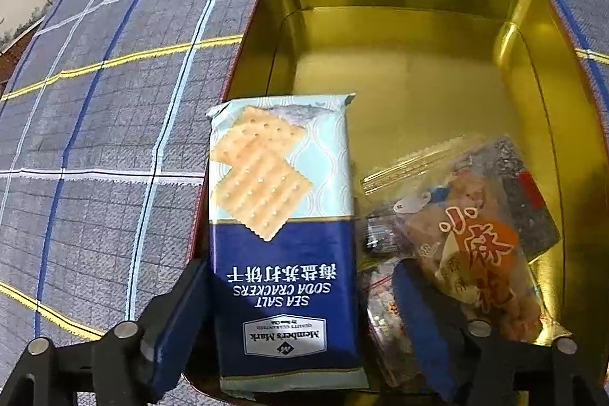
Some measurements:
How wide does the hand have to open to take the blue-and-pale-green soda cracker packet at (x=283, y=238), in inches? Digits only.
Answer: 2
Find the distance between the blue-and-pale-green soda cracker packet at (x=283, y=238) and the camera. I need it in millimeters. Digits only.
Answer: 114
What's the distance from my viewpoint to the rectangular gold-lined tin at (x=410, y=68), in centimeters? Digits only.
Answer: 19
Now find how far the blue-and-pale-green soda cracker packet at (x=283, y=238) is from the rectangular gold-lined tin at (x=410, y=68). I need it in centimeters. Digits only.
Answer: 14
